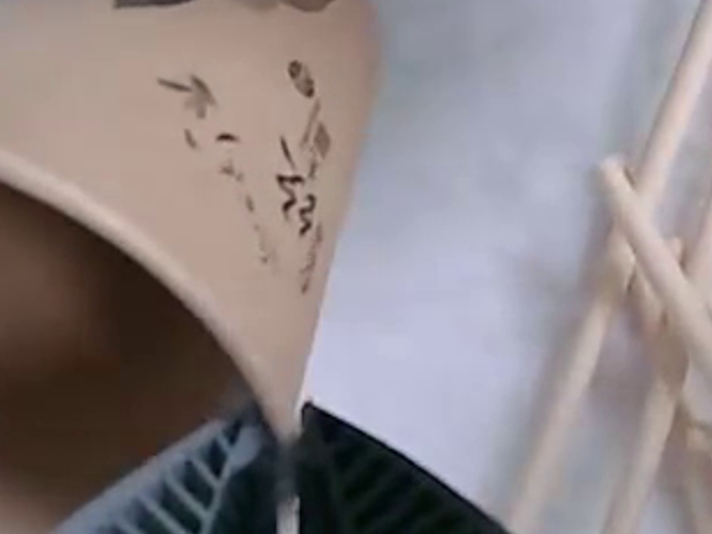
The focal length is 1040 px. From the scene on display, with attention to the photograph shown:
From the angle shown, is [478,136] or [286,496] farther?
[478,136]

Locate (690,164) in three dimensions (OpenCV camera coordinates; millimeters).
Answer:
(60, -18, 186)

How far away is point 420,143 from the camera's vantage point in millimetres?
193

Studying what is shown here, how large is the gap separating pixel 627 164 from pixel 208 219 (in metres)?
0.101

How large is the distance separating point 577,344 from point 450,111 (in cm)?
4.8

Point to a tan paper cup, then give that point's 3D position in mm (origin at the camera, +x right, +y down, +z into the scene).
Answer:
(44,245), at (-49, -3, 162)

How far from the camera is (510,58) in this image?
0.193 metres

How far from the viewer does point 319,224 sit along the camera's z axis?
136mm

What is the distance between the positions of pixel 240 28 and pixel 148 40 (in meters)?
0.017

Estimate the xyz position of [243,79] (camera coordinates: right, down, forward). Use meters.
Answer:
(-0.014, -0.023, 0.129)

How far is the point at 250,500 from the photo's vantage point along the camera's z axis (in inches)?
4.50

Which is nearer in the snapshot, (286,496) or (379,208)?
(286,496)

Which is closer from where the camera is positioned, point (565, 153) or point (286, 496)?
point (286, 496)

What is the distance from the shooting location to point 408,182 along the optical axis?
19.2cm

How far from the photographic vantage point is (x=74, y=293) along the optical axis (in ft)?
0.539

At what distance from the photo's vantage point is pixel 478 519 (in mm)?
106

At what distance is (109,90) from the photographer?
0.367 feet

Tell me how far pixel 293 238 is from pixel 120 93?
2.8 centimetres
